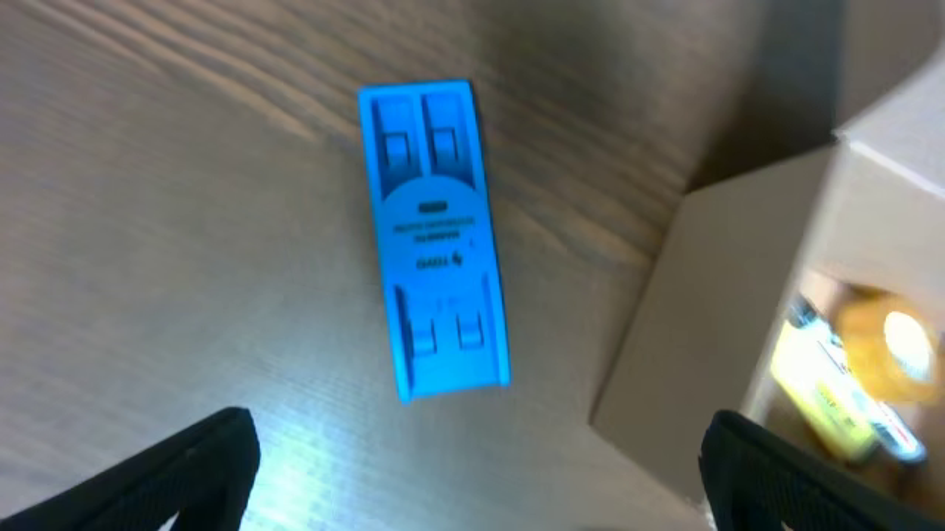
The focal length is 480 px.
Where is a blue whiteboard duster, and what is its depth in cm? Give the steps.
Location: (418, 117)
Opposite edges: (414, 84), (455, 389)
Size in pixels = √((455 − 414)² + (389 − 84)²) = 308 px
Actual size ≈ 14.3 cm
Distance from the camera = focal length × actual size / size in pixels = 480 × 14.3 / 308 = 22.3 cm
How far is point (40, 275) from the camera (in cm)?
20.6
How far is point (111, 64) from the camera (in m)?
0.212
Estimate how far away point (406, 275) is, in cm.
20.6
